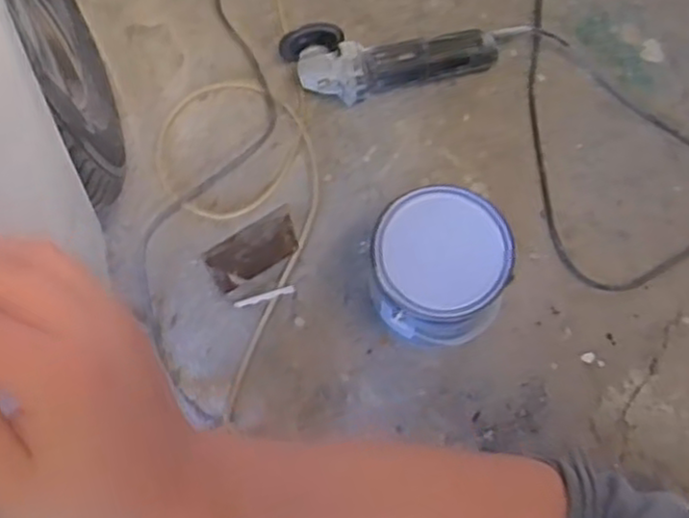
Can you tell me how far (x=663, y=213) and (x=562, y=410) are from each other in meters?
0.30

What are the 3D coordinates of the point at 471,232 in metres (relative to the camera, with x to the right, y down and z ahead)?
(0.140, -0.029, 0.789)

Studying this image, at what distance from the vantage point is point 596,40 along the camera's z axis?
1040 mm

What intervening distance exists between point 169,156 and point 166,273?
181 millimetres

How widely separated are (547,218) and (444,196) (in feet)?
0.78

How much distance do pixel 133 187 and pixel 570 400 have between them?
65.2 cm

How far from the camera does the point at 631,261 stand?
94.4 cm

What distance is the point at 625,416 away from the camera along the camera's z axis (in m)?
0.89

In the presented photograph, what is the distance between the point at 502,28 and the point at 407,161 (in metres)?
0.24

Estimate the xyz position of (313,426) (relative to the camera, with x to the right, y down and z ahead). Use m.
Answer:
(-0.039, 0.208, 0.891)

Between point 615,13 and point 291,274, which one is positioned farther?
point 615,13

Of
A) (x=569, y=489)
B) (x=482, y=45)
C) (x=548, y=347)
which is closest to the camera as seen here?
(x=569, y=489)

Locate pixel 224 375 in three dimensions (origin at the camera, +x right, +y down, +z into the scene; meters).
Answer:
(-0.155, 0.150, 0.925)

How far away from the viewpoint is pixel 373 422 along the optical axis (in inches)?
35.03

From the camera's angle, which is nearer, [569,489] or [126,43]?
[569,489]

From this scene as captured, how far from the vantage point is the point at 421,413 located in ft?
2.90

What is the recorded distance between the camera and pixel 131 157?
3.335ft

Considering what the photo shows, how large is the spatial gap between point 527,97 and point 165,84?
1.746 feet

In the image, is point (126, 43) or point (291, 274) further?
point (126, 43)

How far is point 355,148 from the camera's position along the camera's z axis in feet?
3.33

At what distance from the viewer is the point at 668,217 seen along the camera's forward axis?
0.95 meters

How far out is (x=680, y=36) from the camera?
1060mm

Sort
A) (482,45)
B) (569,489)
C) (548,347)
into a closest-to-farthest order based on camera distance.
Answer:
(569,489)
(548,347)
(482,45)
